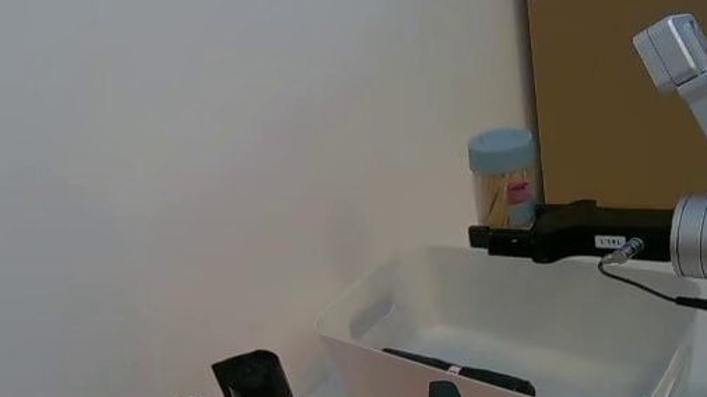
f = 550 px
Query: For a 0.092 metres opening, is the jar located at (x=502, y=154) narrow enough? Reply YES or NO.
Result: YES
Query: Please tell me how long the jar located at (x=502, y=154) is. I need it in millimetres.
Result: About 81 millimetres
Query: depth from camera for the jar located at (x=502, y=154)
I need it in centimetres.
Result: About 43.0 centimetres
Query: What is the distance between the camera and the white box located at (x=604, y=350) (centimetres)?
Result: About 55.1 centimetres
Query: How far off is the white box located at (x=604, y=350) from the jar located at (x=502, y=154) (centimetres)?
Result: About 26.4 centimetres
